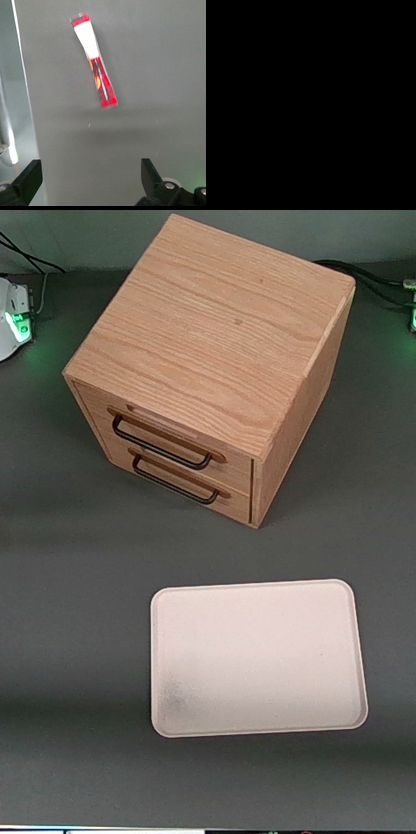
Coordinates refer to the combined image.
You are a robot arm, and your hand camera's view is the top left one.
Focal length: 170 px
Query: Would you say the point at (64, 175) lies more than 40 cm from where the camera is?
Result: Yes.
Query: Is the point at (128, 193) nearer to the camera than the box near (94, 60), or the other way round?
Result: The box near (94, 60).
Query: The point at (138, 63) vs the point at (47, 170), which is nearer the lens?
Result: The point at (138, 63).
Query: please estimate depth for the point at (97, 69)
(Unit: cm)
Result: 38.6 cm.
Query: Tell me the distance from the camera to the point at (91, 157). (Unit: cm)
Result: 56.5 cm.
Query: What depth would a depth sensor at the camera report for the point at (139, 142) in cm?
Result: 54.8 cm.
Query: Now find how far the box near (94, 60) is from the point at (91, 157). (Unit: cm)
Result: 33.4 cm.
